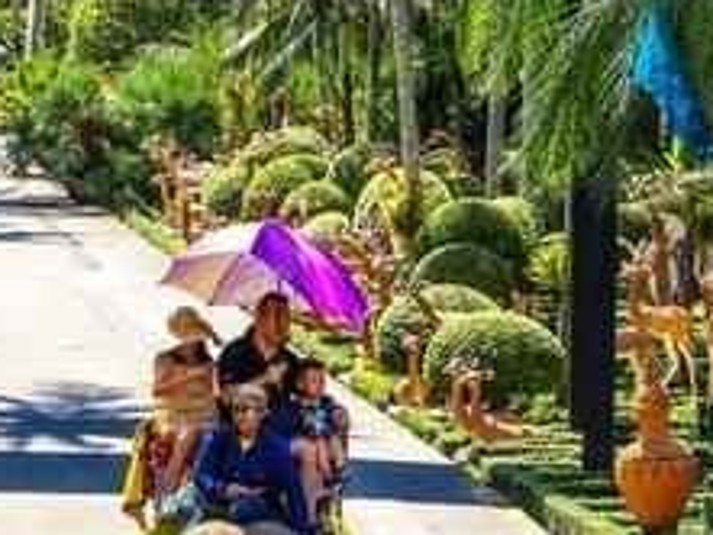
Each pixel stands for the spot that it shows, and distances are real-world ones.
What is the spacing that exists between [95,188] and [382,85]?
6200 millimetres

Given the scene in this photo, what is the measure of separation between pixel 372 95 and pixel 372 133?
0.56 metres

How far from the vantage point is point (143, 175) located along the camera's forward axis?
5892 cm

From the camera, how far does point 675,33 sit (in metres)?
28.0

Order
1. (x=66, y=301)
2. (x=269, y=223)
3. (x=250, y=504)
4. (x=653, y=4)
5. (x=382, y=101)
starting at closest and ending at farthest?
(x=250, y=504) → (x=269, y=223) → (x=653, y=4) → (x=66, y=301) → (x=382, y=101)

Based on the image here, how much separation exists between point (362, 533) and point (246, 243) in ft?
32.1

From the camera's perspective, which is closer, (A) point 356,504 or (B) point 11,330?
(A) point 356,504

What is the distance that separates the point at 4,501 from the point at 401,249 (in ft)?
41.1

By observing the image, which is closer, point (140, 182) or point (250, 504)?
point (250, 504)

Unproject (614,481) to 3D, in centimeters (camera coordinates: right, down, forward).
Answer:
(188, 156, 2910)

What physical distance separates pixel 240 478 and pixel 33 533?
12.3 metres

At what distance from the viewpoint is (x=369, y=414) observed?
35198 mm

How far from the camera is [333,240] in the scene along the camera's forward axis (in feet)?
137

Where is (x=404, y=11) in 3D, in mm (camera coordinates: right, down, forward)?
(556, -2944, 46127)

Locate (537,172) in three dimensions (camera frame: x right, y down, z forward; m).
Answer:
(1.30, -0.69, 28.89)

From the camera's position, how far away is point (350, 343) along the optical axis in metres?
39.9

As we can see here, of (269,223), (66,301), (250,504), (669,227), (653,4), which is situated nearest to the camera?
(250,504)

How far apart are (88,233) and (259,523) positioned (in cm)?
3896

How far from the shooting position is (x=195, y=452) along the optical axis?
1654 cm

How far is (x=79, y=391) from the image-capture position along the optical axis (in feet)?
120

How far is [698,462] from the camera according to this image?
2836cm

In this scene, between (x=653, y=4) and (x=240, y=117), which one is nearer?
(x=653, y=4)

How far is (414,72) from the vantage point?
162ft
